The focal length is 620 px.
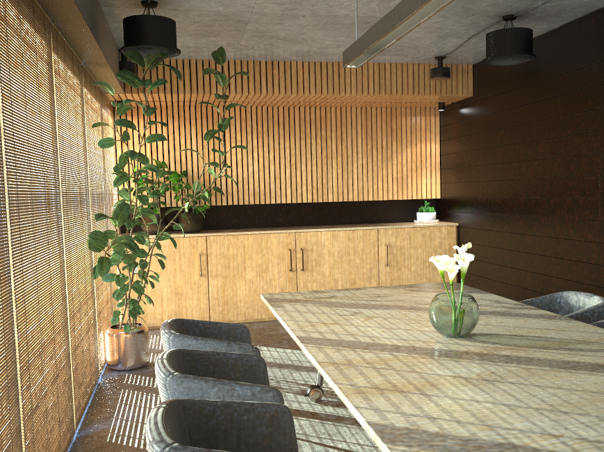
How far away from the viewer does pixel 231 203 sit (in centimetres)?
910

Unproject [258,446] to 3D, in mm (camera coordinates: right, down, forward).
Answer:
(-194, 995, 2765)

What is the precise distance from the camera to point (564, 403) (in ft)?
7.99

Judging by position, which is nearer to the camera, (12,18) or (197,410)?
(197,410)

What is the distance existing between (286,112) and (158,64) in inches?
155

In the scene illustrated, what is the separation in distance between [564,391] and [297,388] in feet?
11.1

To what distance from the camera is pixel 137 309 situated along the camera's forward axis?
6433 mm

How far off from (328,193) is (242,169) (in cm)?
134

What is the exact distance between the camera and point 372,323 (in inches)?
158

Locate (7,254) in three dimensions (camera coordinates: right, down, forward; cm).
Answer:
(-146, 14, 310)

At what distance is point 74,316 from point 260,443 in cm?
267

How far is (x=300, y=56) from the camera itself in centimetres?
778

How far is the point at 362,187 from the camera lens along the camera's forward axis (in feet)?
31.8

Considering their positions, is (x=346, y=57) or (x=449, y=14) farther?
(x=449, y=14)

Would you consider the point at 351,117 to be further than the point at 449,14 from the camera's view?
Yes

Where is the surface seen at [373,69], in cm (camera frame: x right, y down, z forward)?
(96, -210, 829)

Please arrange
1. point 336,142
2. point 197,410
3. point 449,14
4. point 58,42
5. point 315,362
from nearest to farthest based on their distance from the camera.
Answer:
1. point 197,410
2. point 315,362
3. point 58,42
4. point 449,14
5. point 336,142

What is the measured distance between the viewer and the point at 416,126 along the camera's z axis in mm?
9596

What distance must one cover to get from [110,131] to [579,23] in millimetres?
5757

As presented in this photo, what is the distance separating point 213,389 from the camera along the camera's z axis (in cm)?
303

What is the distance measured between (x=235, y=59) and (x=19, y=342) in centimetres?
540

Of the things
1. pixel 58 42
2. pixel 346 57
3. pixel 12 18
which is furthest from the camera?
pixel 346 57

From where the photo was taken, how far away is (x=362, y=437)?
447 centimetres
